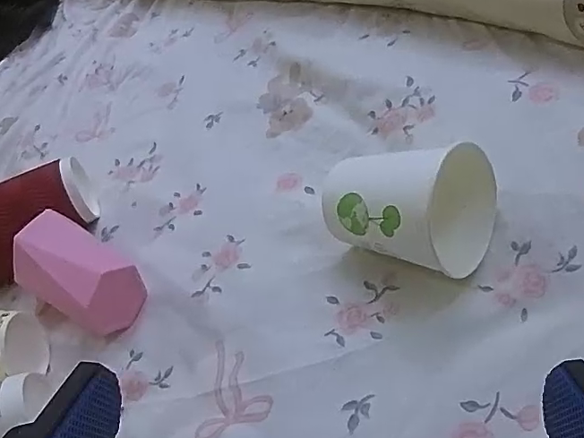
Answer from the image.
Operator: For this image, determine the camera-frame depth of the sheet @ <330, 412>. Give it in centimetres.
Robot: about 27.4 centimetres
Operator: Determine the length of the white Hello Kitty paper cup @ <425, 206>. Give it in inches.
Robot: about 3.7 inches
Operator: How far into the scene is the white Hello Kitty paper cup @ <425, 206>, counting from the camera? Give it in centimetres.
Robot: about 25.9 centimetres
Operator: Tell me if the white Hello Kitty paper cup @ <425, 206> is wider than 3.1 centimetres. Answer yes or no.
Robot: yes
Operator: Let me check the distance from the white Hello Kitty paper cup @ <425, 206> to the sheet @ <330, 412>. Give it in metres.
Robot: about 0.116 metres
